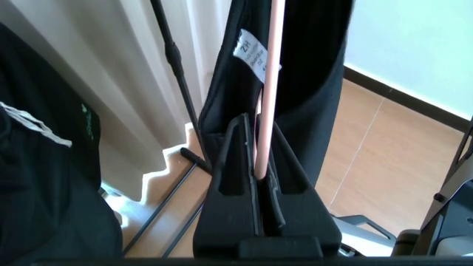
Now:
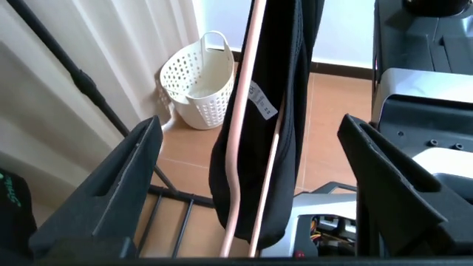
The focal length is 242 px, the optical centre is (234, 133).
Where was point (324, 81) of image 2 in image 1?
[391, 109]
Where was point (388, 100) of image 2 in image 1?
[469, 183]
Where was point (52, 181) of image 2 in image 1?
[116, 124]
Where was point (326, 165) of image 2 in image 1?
[361, 195]
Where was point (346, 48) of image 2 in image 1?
[433, 83]
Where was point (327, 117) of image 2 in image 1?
[381, 147]
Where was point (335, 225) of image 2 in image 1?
[350, 258]
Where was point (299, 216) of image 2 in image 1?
hidden
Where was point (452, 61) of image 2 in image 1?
out of view
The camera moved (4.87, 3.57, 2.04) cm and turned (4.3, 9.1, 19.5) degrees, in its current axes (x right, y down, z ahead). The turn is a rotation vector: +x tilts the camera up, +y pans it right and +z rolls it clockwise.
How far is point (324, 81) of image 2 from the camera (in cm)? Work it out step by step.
Same point in image 1: (391, 109)
Lens distortion: small
Corrected for the turn = (391, 109) rotated by (-4.3, -9.1, -19.5) degrees = (328, 88)
Parallax in y = 88 - 81 = 7 px, too small to triangulate
Depth by eye ≈ 150.1 cm
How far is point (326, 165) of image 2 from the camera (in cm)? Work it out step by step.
Same point in image 1: (361, 195)
Lens distortion: small
Corrected for the turn = (361, 195) rotated by (-4.3, -9.1, -19.5) degrees = (333, 172)
Parallax in x = 333 - 326 = 7 px, too small to triangulate
Depth by eye ≈ 121.2 cm
